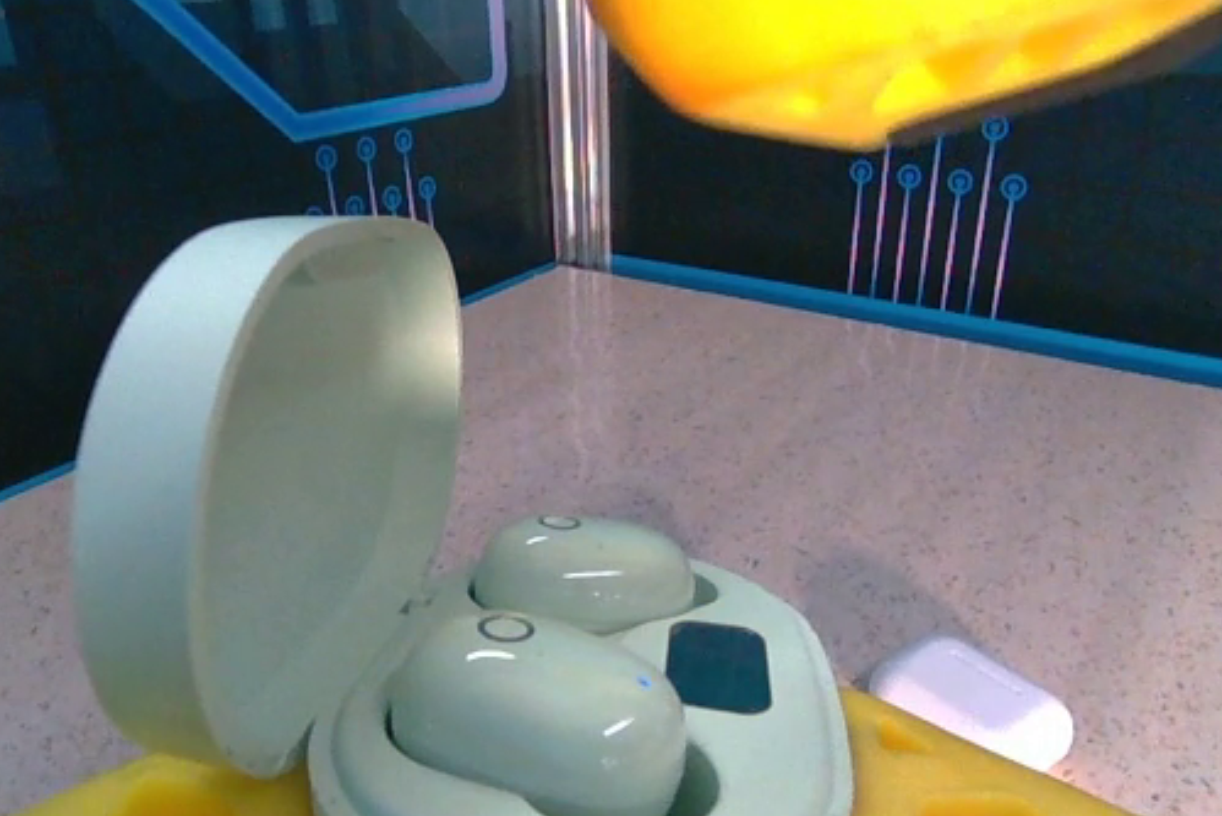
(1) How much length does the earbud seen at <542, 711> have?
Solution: 2.1 cm
